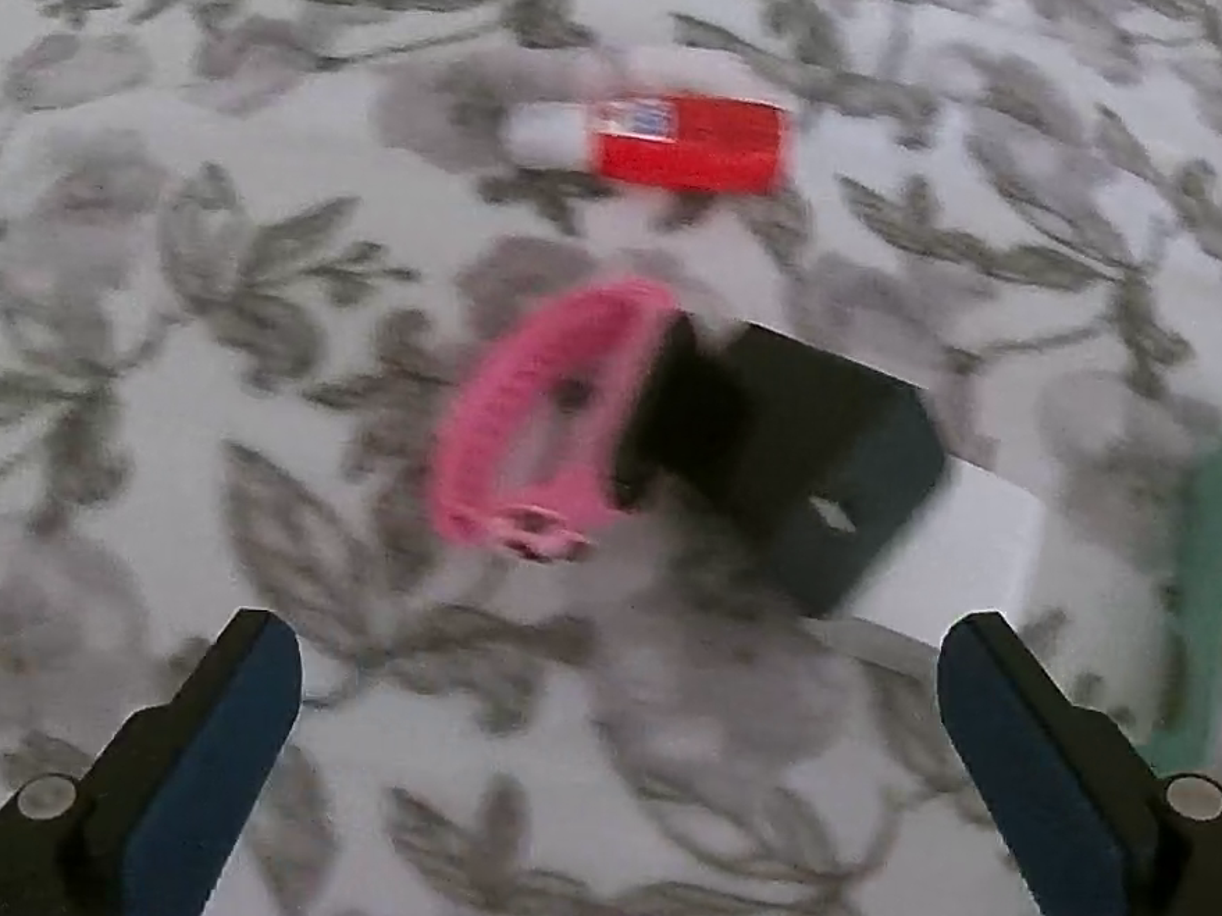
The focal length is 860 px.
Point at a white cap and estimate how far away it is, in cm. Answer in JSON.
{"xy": [535, 132], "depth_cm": 21.7}
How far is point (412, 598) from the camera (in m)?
0.177
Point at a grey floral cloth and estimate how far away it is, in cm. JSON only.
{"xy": [34, 295], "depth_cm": 20.2}
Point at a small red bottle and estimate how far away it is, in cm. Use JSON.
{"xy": [683, 145], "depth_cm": 21.3}
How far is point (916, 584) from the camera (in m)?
0.158
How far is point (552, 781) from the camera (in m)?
0.163
